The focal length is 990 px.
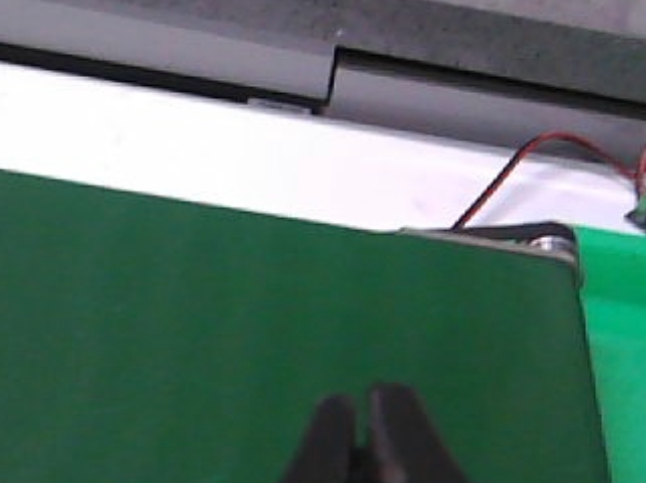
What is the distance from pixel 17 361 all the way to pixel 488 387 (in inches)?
6.35

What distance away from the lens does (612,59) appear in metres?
0.535

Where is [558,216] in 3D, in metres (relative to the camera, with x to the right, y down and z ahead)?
(0.132, -0.014, 0.550)

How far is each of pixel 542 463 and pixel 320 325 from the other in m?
0.092

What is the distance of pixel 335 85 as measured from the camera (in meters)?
0.582

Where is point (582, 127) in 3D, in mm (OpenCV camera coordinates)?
(154, -67, 581)

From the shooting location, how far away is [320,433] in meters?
0.101

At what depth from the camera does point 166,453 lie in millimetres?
315

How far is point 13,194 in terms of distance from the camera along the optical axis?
39.6 centimetres

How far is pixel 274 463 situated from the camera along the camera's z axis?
1.043ft

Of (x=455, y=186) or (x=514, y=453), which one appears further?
(x=455, y=186)

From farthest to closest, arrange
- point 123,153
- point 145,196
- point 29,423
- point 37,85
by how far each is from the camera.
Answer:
point 37,85
point 123,153
point 145,196
point 29,423

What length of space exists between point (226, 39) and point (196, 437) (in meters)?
0.305

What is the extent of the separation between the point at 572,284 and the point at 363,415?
171 mm

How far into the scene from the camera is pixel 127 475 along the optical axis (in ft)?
1.008

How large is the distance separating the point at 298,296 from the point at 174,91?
10.23 inches

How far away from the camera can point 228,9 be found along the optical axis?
0.540 metres

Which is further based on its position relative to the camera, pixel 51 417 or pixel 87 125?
pixel 87 125

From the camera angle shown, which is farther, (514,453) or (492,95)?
(492,95)

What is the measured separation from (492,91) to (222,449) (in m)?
0.326

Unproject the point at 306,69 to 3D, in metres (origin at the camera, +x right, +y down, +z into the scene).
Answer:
(-0.009, -0.101, 0.577)

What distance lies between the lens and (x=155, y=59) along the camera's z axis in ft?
1.907

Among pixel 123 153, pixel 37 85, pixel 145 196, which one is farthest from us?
pixel 37 85
